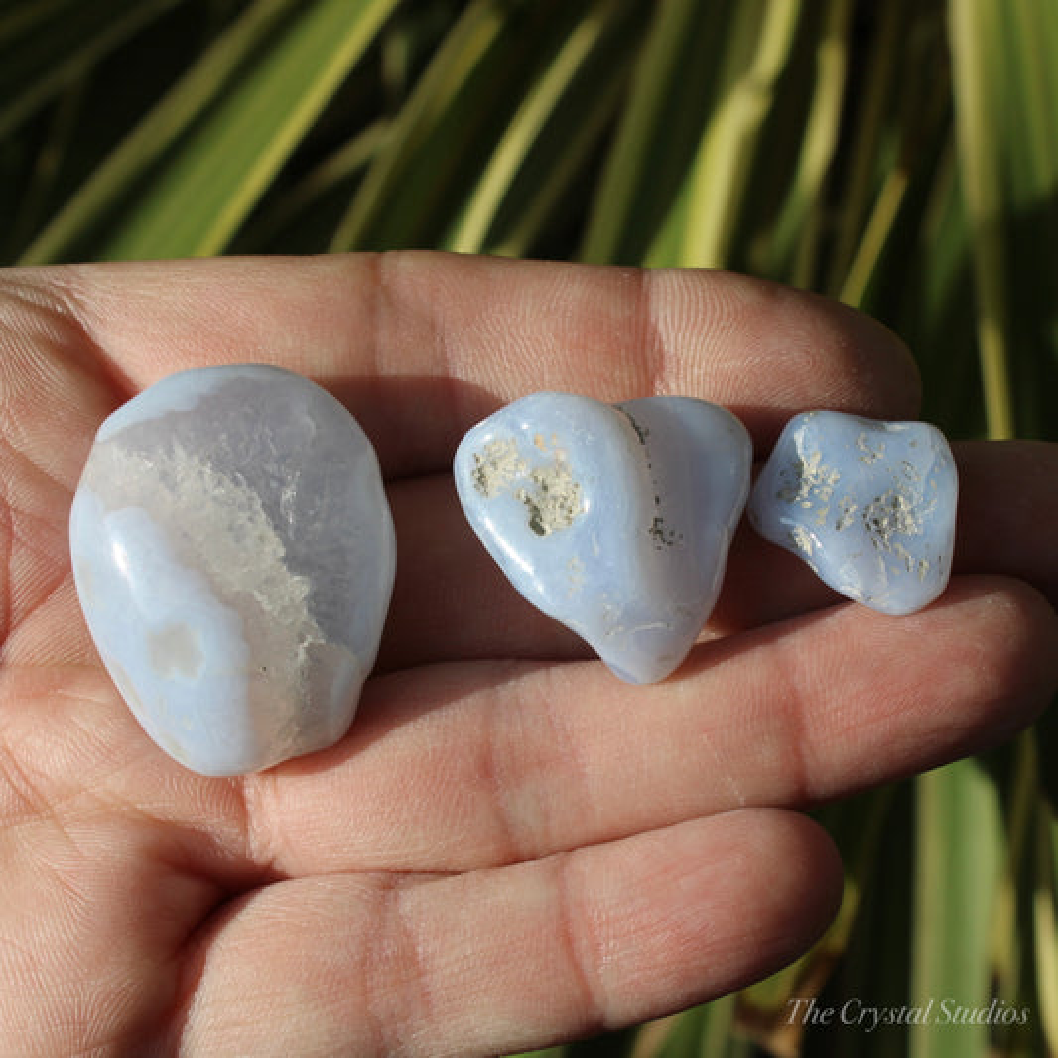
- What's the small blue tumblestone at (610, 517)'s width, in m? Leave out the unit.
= 0.024
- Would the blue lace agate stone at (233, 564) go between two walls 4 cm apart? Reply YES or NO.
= YES
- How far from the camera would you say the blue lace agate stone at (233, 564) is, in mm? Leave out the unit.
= 145
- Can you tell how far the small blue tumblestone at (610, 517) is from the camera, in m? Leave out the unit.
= 0.146
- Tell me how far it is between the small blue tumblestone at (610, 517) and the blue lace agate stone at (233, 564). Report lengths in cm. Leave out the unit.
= 3.2
